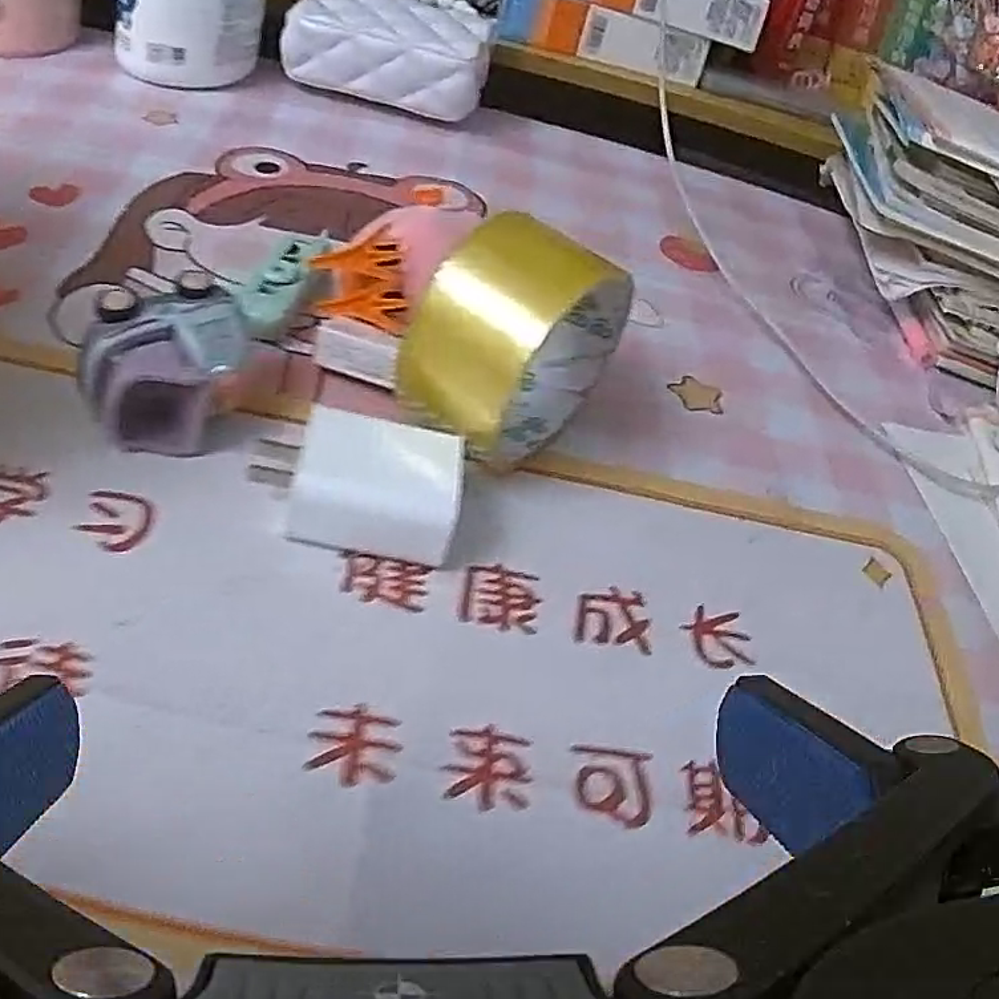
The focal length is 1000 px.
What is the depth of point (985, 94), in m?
0.592
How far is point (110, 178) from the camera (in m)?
0.462
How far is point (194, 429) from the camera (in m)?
0.321
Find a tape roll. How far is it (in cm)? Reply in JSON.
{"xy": [512, 336], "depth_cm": 30.1}
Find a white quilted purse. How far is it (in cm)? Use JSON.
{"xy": [409, 48], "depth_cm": 54.6}
